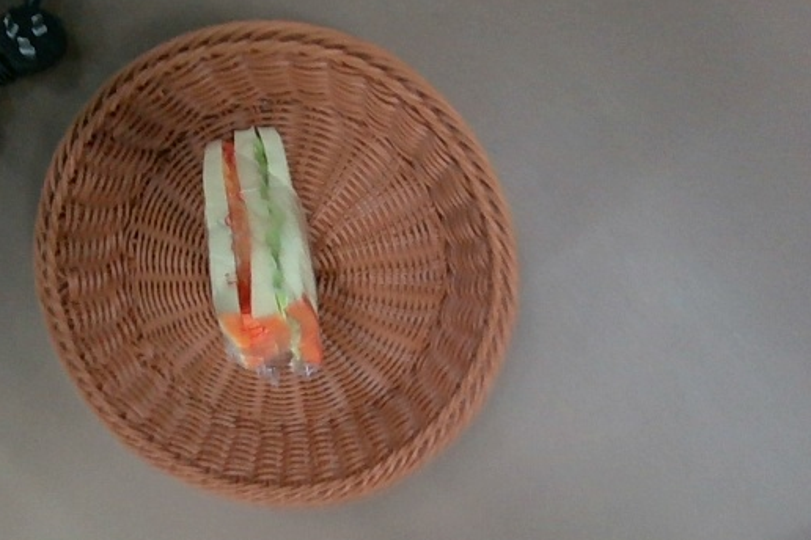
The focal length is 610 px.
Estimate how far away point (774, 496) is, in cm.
41.0
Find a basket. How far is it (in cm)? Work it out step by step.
Location: (423, 250)
Edges: (139, 58), (412, 468)
Apparent span = √((412 − 139)² + (468 − 58)²) = 493 px
Actual span ≈ 28.6 cm
Distance = focal length × actual span / apparent span = 610 × 28.6 / 493 = 35.4 cm
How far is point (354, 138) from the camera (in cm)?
37.4
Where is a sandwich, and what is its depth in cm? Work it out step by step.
Location: (260, 258)
Edges: (208, 256), (308, 247)
Apparent span = √((308 − 208)² + (256 − 247)²) = 100 px
Actual span ≈ 5.0 cm
Distance = focal length × actual span / apparent span = 610 × 5.0 / 100 = 30.5 cm
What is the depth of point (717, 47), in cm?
35.1
